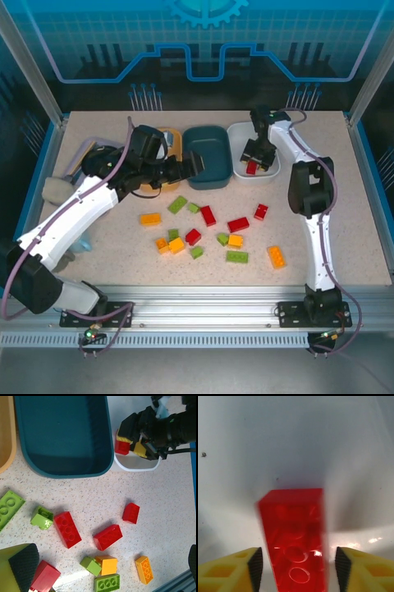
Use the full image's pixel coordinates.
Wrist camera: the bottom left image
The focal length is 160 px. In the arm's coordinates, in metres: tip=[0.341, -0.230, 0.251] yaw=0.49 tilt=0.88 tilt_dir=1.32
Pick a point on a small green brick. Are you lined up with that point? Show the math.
Small green brick: pixel (90, 565)
Going straight down, the gripper lands at: (29, 526)
Error right in the image ~ 0.108 m
Error up in the image ~ -0.077 m
Image right, in the arm's axes = (cos(yaw), sin(yaw)) = (cos(0.49), sin(0.49)) = (0.882, 0.471)
Image up, in the arm's axes = (-sin(yaw), cos(yaw)) = (-0.471, 0.882)
Move = error right * image right + error up * image up = 0.108 * (0.882, 0.471) + (-0.077) * (-0.471, 0.882) = (0.132, -0.017) m
New position = tip + move = (0.341, -0.230) + (0.132, -0.017) = (0.473, -0.247) m
Length of the move = sqrt(0.132**2 + (-0.017)**2) = 0.133 m
Lined up (within 0.02 m)? 0.133 >= 0.02, so no
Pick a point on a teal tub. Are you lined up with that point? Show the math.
Teal tub: pixel (62, 432)
Going straight down, the gripper lands at: (29, 526)
Error right in the image ~ 0.048 m
Error up in the image ~ 0.188 m
Image right, in the arm's axes = (cos(yaw), sin(yaw)) = (cos(0.49), sin(0.49)) = (0.882, 0.471)
Image up, in the arm's axes = (-sin(yaw), cos(yaw)) = (-0.471, 0.882)
Move = error right * image right + error up * image up = 0.048 * (0.882, 0.471) + 0.188 * (-0.471, 0.882) = (-0.046, 0.188) m
New position = tip + move = (0.341, -0.230) + (-0.046, 0.188) = (0.295, -0.042) m
Length of the move = sqrt((-0.046)**2 + 0.188**2) = 0.194 m
Lined up (within 0.02 m)? 0.194 >= 0.02, so no
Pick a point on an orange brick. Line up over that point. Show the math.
Orange brick: pixel (108, 565)
Going straight down, the gripper lands at: (29, 526)
Error right in the image ~ 0.152 m
Error up in the image ~ -0.085 m
Image right, in the arm's axes = (cos(yaw), sin(yaw)) = (cos(0.49), sin(0.49)) = (0.882, 0.471)
Image up, in the arm's axes = (-sin(yaw), cos(yaw)) = (-0.471, 0.882)
Move = error right * image right + error up * image up = 0.152 * (0.882, 0.471) + (-0.085) * (-0.471, 0.882) = (0.174, -0.003) m
New position = tip + move = (0.341, -0.230) + (0.174, -0.003) = (0.515, -0.233) m
Length of the move = sqrt(0.174**2 + (-0.003)**2) = 0.174 m
Lined up before moving (within 0.02 m)? 0.174 >= 0.02, so no
